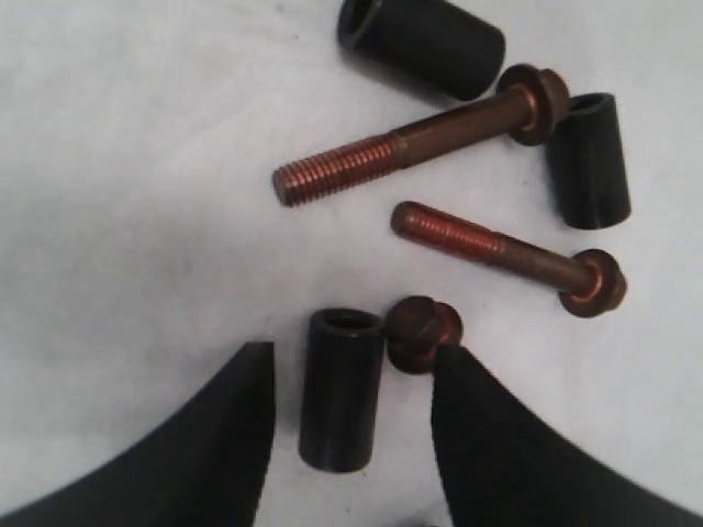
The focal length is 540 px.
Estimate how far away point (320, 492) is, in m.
0.13
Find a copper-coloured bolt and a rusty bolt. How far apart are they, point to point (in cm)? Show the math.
Copper-coloured bolt: pixel (531, 103), depth ≈ 12.1 cm
Rusty bolt: pixel (421, 323), depth ≈ 12.1 cm
Offset across the image ≈ 5.5 cm
Depth offset = 12.1 - 12.1 = 0.0 cm
Straight-line distance = sqrt(offset across the image^2 + depth offset^2) = sqrt(5.5^2 + 0.0^2) = 5.5 cm
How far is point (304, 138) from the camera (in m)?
0.12
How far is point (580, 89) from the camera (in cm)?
14.3
